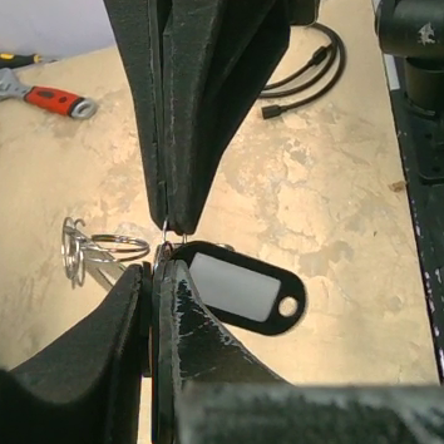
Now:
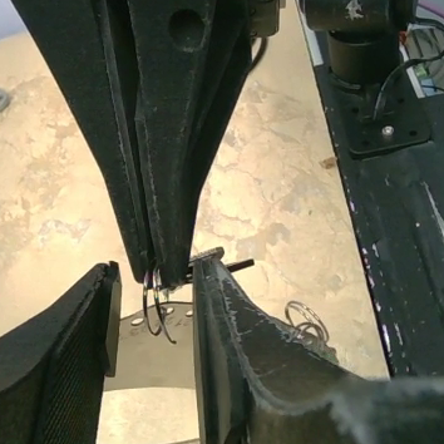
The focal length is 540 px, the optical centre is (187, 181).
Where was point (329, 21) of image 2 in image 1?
[401, 45]
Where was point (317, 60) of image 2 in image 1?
[394, 85]
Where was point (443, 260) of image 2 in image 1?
out of view
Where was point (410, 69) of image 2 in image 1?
out of view
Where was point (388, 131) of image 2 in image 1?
out of view
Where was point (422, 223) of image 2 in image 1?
out of view
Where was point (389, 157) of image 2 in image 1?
out of view
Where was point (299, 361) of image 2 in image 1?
on the gripper
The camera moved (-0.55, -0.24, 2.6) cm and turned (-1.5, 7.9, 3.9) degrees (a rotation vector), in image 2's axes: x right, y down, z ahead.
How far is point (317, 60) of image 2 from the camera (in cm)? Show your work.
Match in image 1: (394, 85)
Lens distortion: small
Corrected for the turn = (394, 85) rotated by (1.5, -7.9, -3.9) degrees = (306, 64)
Disparity in x = 306 - 317 = -11 px
Pixels from centre = 306 - 187 = 119 px
Depth = (focal length · move right - pixels from centre · move ahead) / disparity = (540 · (-0.55) - 119 · 2.6) / (-11) = (-297 - 309.4) / (-11) = -606.4 / (-11) = 55.1 cm
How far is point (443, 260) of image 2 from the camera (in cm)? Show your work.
Match in image 1: out of view, so can't triangulate
Depth ≈ 39.8 cm
